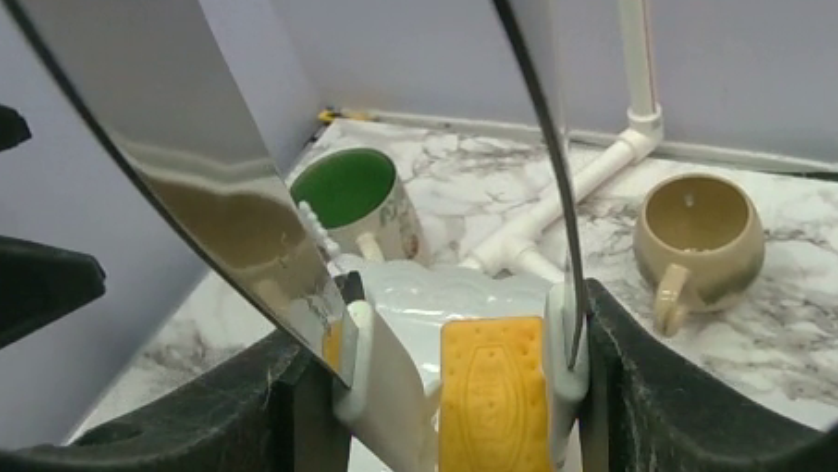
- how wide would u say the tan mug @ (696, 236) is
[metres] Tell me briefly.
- The breadth of the tan mug @ (696, 236) is about 0.098 metres.
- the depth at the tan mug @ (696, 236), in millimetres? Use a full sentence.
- Relative to the camera, the tan mug @ (696, 236) sits at a depth of 606 millimetres.
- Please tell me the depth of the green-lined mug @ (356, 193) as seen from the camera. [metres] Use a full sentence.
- The z-distance from the camera to the green-lined mug @ (356, 193) is 0.688 metres.
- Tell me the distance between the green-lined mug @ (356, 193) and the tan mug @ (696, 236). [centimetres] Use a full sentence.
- The actual distance between the green-lined mug @ (356, 193) and the tan mug @ (696, 236) is close to 31.4 centimetres.
